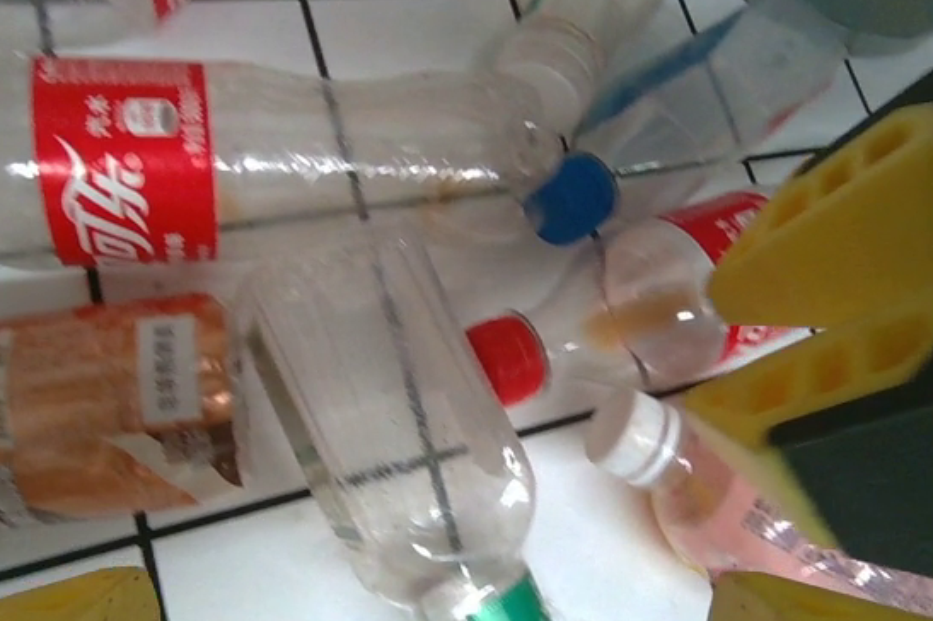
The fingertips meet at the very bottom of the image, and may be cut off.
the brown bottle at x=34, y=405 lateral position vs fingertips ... 4 inches to the left
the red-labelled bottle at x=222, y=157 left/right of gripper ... left
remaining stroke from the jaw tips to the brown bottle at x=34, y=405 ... 3 inches
